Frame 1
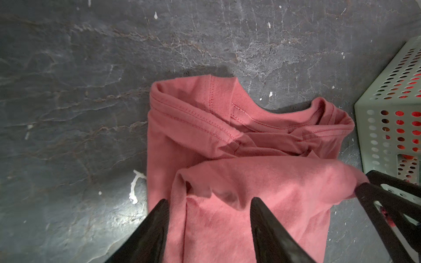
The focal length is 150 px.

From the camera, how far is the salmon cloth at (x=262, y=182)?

0.111 m

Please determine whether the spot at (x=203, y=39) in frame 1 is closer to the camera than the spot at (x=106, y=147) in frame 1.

no

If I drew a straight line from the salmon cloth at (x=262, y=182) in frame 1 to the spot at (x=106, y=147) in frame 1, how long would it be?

0.115 m

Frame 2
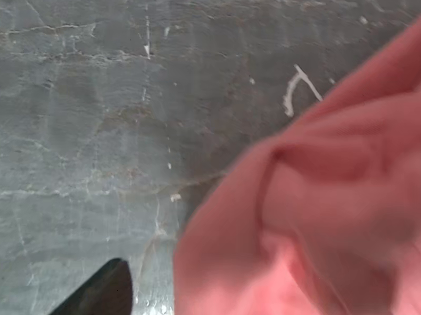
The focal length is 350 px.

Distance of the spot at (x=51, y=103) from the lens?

0.180 m

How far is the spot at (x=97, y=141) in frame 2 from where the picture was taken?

0.181 m

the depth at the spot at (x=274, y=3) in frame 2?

0.173 m

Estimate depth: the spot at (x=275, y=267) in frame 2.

0.145 m

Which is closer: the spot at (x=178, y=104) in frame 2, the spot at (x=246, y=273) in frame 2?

the spot at (x=246, y=273) in frame 2

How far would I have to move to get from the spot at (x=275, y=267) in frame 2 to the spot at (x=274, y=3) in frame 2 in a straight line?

0.118 m

